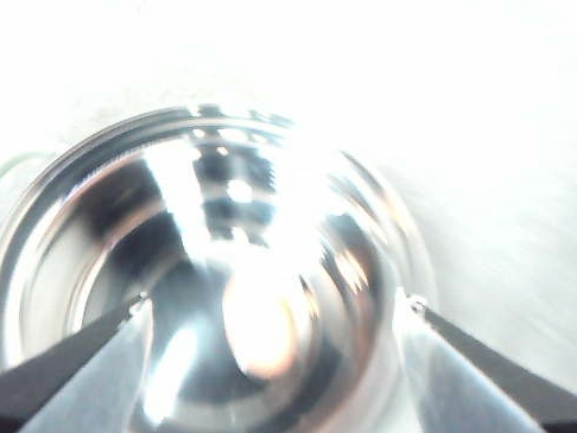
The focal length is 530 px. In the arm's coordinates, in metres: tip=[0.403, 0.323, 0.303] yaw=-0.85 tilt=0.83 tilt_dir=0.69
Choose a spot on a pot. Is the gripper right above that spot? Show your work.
Pot: pixel (19, 255)
Where the gripper would land: (261, 410)
Offset right in the picture ≈ -0.132 m
Offset up in the picture ≈ 0.064 m
Picture right, in the arm's axes = (cos(yaw), sin(yaw)) = (cos(-0.85), sin(-0.85)) = (0.660, -0.751)
Picture up, in the arm's axes = (-sin(yaw), cos(yaw)) = (0.751, 0.660)
Move = offset right * picture right + offset up * picture up = -0.132 * (0.660, -0.751) + 0.064 * (0.751, 0.660) = (-0.039, 0.141) m
Target = tip + move = (0.403, 0.323) + (-0.039, 0.141) = (0.364, 0.464) m
Distance to move = sqrt((-0.039)^2 + 0.141^2) = 0.146 m
Lined up (within 0.02 m)? 0.146 >= 0.02, so no
